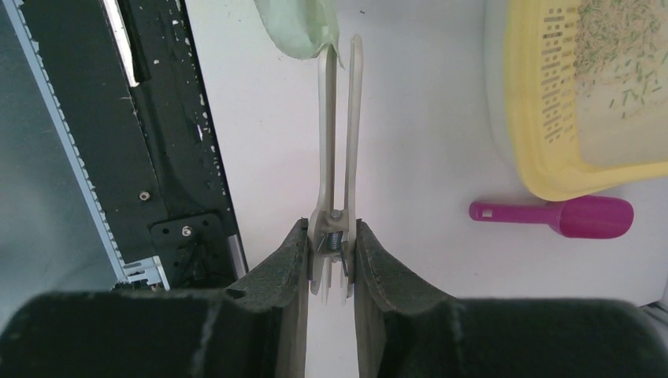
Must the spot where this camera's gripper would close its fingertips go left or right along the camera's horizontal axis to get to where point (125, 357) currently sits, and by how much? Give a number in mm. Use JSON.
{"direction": "left", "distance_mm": 17}

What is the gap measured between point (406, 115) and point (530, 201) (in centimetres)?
23.1

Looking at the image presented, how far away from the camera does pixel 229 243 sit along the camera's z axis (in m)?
0.377

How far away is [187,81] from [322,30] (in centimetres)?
22.5

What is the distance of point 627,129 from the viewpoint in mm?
460

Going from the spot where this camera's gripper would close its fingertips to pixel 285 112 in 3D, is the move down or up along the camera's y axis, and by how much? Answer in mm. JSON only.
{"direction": "up", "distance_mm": 96}

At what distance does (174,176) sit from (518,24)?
1.151ft

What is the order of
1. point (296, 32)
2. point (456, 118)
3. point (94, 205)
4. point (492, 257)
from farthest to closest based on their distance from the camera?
point (492, 257)
point (456, 118)
point (94, 205)
point (296, 32)

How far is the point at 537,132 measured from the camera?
319 mm

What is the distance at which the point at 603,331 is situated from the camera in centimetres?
3.2

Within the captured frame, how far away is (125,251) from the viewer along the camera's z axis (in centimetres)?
35.1

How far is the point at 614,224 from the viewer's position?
1.445 feet

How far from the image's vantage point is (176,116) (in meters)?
0.324

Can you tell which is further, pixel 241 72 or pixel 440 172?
pixel 440 172

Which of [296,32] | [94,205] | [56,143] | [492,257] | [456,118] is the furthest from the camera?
[492,257]

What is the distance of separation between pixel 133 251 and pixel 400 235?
1.002ft

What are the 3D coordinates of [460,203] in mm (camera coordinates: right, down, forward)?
(161, 19, 442)

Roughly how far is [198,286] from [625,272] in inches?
26.67

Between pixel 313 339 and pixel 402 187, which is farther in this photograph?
pixel 313 339

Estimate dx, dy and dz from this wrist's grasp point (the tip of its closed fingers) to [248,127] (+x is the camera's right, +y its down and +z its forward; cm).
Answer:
(-8.8, -8.0, 19.7)

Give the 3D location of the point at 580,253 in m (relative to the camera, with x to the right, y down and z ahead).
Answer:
(0.386, 0.101, 0.531)

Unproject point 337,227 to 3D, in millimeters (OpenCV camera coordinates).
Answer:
(0, 15, 134)

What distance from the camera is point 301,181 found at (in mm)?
378

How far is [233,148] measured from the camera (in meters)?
0.349

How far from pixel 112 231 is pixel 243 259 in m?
0.134

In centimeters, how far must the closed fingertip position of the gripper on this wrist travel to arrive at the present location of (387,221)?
28.3

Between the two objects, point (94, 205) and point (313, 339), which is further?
point (313, 339)
